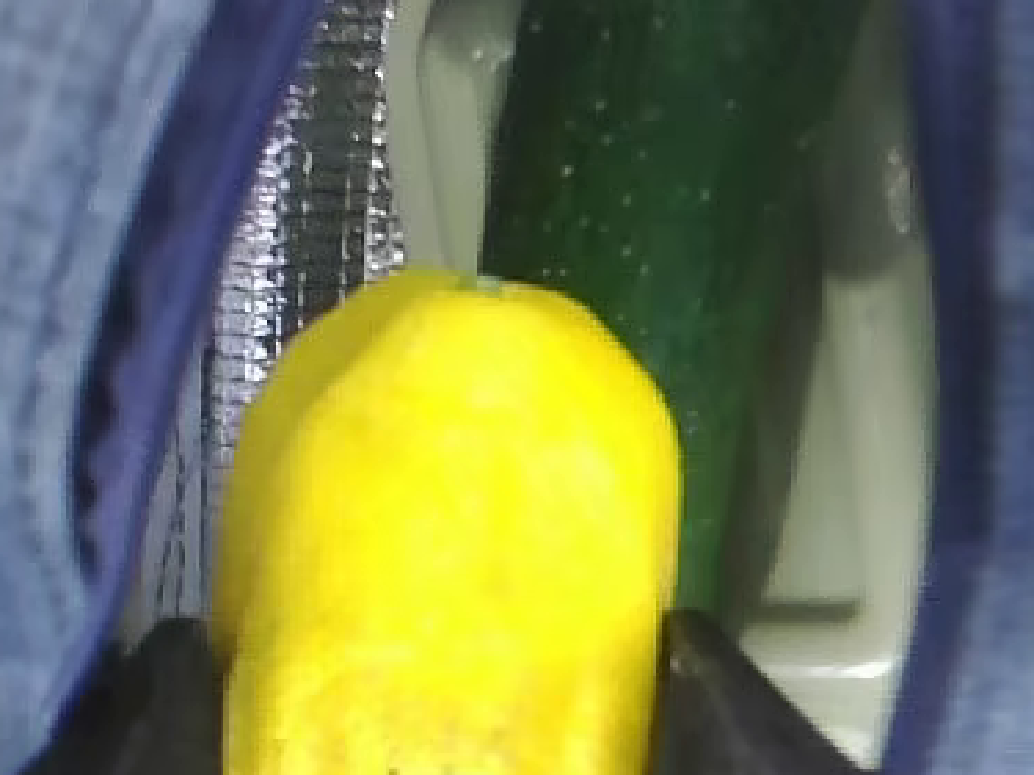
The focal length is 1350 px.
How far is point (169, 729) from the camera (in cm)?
9.7
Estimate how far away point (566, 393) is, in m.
0.106
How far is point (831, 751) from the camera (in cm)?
9.3
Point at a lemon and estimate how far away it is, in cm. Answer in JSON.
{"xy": [448, 544], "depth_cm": 10.4}
